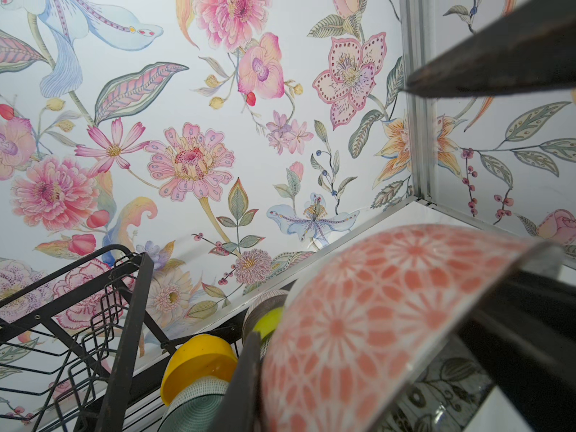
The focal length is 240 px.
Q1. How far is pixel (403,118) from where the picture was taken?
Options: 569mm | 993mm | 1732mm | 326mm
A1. 569mm

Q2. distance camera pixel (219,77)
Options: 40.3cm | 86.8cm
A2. 40.3cm

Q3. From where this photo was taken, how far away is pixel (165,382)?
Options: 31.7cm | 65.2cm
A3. 31.7cm

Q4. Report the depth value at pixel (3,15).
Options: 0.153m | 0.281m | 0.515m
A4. 0.281m

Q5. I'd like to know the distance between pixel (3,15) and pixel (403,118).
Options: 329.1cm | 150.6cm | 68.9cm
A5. 68.9cm

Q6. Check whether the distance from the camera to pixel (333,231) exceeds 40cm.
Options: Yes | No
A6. Yes

